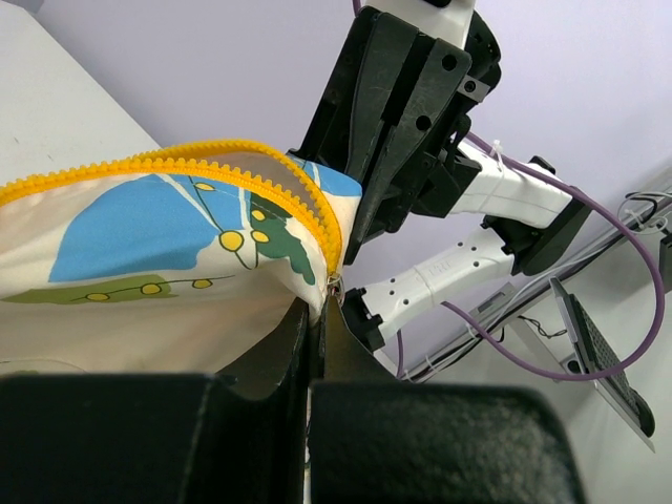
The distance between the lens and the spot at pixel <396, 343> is 0.877 m.
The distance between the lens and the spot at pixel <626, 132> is 0.708 m.
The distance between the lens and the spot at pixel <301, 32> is 0.682 m.
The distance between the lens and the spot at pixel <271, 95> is 0.718 m.
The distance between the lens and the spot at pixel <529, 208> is 0.462 m.
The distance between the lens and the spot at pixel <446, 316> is 0.862 m.
